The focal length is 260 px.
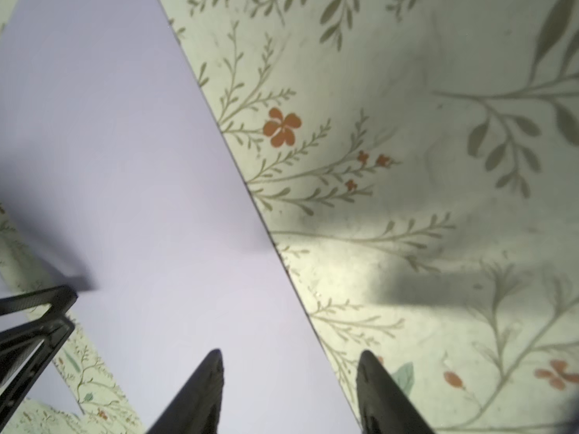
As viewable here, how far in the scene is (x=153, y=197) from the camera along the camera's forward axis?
0.138 m

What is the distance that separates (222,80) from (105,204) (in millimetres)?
106

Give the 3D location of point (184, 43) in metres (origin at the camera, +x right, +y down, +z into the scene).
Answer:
(-0.041, -0.064, 0.103)

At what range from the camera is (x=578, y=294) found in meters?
0.081

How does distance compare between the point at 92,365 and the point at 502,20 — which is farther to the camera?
the point at 92,365

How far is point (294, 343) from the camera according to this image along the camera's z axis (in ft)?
0.445

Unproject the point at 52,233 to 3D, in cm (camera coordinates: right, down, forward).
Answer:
(-17.0, 1.1, 19.0)

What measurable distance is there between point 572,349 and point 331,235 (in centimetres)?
8.8

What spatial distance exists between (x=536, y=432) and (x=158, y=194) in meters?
0.190

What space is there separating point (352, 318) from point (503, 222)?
2.62 inches

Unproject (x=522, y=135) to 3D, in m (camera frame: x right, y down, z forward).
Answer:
(0.067, -0.022, 0.074)

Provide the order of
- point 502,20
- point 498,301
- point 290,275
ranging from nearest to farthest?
point 502,20
point 498,301
point 290,275

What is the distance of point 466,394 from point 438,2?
132 millimetres

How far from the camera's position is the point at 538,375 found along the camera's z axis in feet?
0.309

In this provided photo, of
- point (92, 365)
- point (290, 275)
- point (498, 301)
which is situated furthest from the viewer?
point (92, 365)

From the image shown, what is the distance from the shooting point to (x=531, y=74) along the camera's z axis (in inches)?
2.72

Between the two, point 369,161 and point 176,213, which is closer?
point 369,161

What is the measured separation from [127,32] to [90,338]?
226mm

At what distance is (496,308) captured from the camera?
92mm

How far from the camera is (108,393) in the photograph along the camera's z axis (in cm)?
25.0

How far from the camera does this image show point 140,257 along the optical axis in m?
0.160

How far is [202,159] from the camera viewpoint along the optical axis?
119 mm
